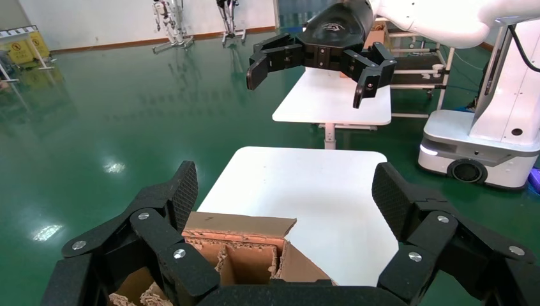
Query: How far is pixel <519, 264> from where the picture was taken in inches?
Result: 3.3
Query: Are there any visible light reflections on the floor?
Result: Yes, bright spots of light are reflected on the glossy floor at the left.
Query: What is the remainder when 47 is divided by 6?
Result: The remainder is 5, since 6 multiplied by 7 is 42.
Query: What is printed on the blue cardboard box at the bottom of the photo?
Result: The cardboard box is brown rather than blue, and no printing is plainly visible on it.
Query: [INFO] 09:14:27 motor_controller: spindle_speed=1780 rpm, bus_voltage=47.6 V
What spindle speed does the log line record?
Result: The log line records a spindle speed of 1780 rpm.
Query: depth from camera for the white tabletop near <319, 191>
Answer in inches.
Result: 32.1
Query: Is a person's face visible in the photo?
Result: No, none is visible.
